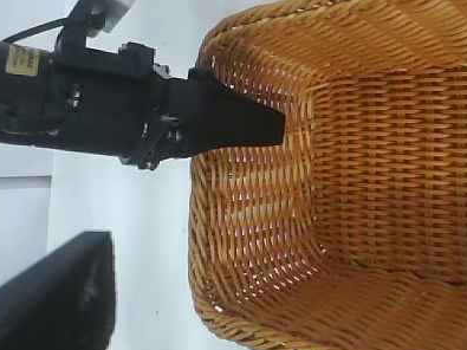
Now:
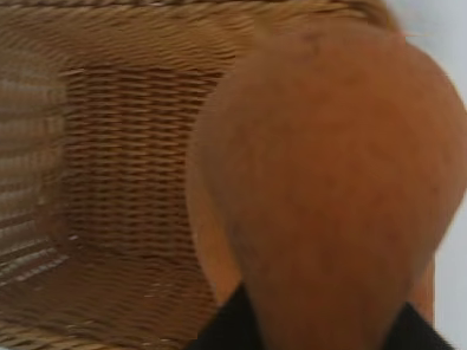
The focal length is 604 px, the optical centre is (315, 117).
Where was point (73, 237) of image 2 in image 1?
[323, 250]
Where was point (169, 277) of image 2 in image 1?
[418, 292]
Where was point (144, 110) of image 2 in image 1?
[384, 116]
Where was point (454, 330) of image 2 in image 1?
out of view
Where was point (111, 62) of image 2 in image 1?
[352, 72]
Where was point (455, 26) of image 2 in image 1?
out of view
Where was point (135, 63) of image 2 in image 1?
[374, 70]
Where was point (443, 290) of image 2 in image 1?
out of view
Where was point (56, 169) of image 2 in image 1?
[306, 183]
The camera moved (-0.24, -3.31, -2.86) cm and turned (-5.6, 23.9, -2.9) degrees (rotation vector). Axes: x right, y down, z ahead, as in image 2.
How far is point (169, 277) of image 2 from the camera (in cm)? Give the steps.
In image 1: (418, 292)
Lens distortion: small
Without the rotation = (418, 292) rotated by (5.6, -23.9, 2.9) degrees = (155, 230)
Parallax in y = 230 - 277 = -47 px
Pixels from centre = 230 - 117 = 113 px
Depth = (focal length × move down - pixels from centre × move ahead) / parallax = (604 × (-3.31) - 113 × (-2.86)) / (-47) = (-1999.24 - (-323.18)) / (-47) = -1676.06 / (-47) = 35.7 cm
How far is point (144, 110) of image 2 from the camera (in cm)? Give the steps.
In image 1: (384, 116)
Lens distortion: small
Without the rotation = (384, 116) rotated by (5.6, -23.9, 2.9) degrees = (127, 52)
Parallax in y = 52 - 110 = -58 px
Pixels from centre = 52 - 117 = -65 px
Depth = (focal length × move down - pixels from centre × move ahead) / parallax = (604 × (-3.31) - (-65) × (-2.86)) / (-58) = (-1999.24 - 185.9) / (-58) = -2185.14 / (-58) = 37.7 cm
